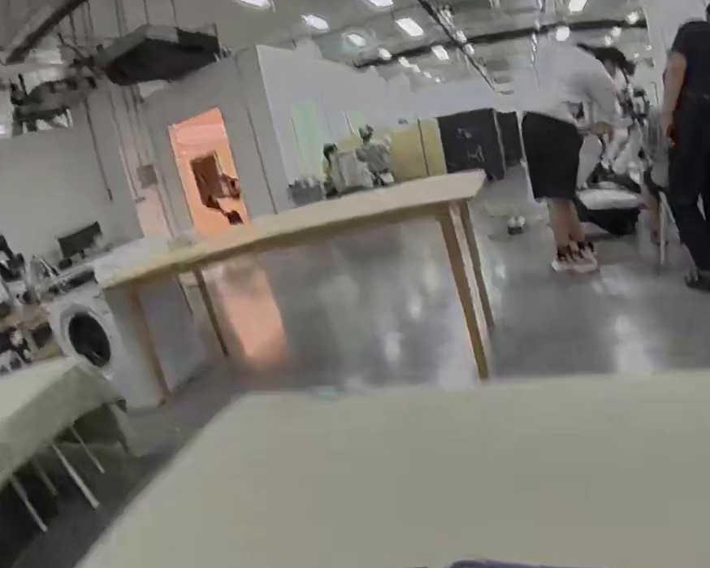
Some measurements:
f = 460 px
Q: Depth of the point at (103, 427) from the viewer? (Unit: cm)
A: 166.3 cm.
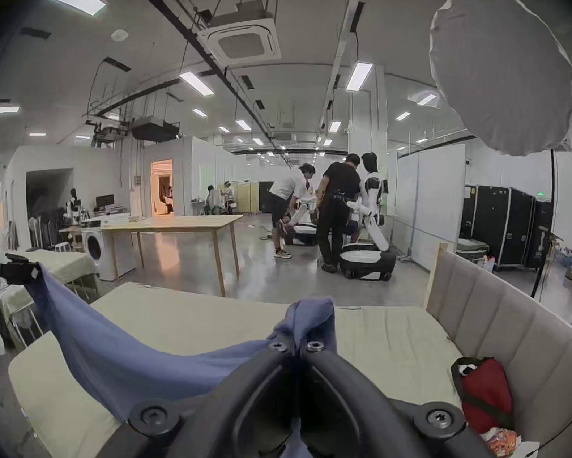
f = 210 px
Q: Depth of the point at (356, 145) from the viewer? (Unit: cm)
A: 529.5 cm.
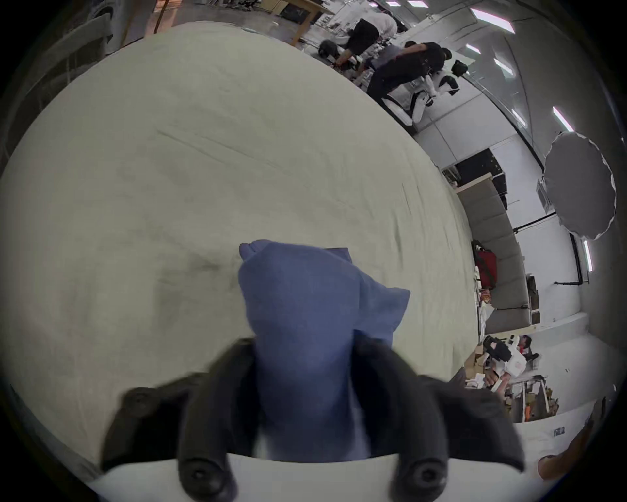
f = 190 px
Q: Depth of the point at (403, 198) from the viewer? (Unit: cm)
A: 39.4 cm.
